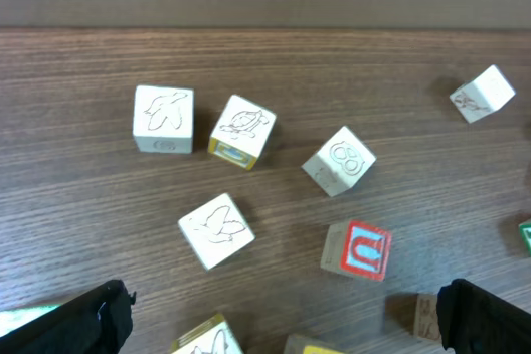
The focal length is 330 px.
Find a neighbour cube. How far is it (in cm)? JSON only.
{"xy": [162, 124], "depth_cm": 17.8}
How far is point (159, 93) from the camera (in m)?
0.18
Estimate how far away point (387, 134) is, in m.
0.26
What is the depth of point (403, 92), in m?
0.27
